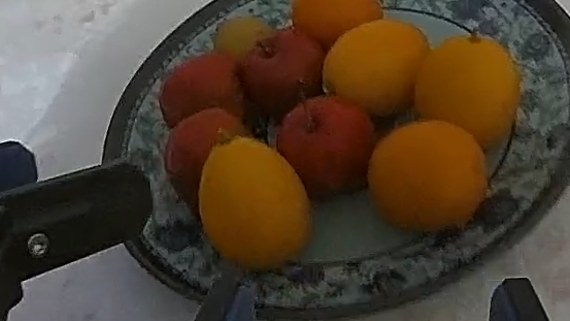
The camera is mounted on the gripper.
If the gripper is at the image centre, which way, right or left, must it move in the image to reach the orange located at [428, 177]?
right
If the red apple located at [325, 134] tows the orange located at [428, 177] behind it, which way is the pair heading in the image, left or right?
left
